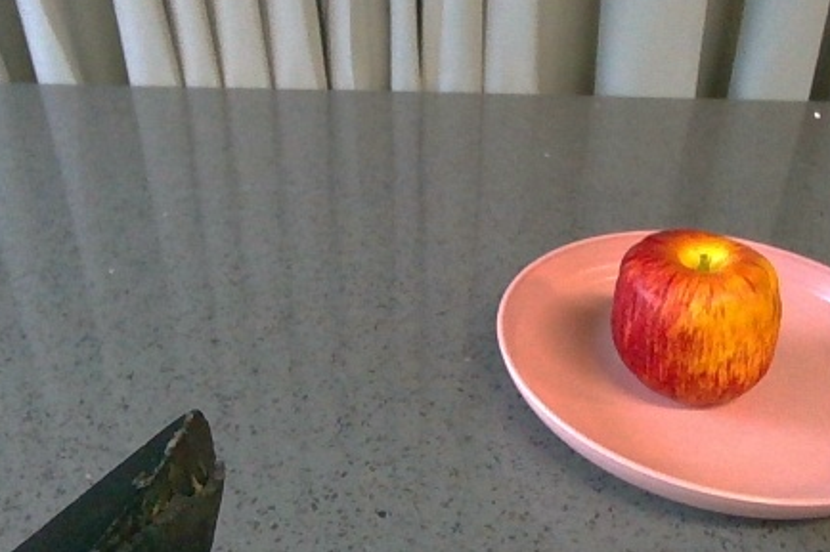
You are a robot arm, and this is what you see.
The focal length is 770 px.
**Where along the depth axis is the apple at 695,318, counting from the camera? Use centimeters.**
29.6 centimeters or so.

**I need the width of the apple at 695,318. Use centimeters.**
Looks like 6.7 centimeters.

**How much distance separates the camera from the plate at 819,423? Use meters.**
I'd say 0.324 meters.

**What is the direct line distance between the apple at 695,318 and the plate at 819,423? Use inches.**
It's about 3.3 inches.

